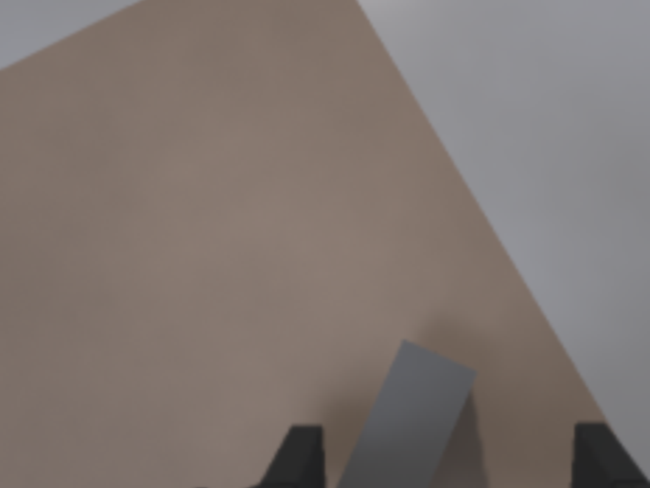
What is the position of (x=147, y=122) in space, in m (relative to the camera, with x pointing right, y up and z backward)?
(-0.060, 0.041, -0.233)

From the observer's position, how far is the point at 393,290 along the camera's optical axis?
0.658 feet

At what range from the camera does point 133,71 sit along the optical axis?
23.9 centimetres

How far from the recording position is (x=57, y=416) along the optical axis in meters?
0.21

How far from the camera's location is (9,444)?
20.9 cm

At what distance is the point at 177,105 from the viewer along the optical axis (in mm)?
232

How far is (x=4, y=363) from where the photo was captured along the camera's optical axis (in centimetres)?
21.7

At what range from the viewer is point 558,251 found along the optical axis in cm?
19.4

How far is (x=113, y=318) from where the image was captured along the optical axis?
0.21 meters

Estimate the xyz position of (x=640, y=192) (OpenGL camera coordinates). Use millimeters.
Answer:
(114, 19, -195)

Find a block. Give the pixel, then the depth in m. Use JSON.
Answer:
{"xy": [396, 455], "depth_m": 0.157}
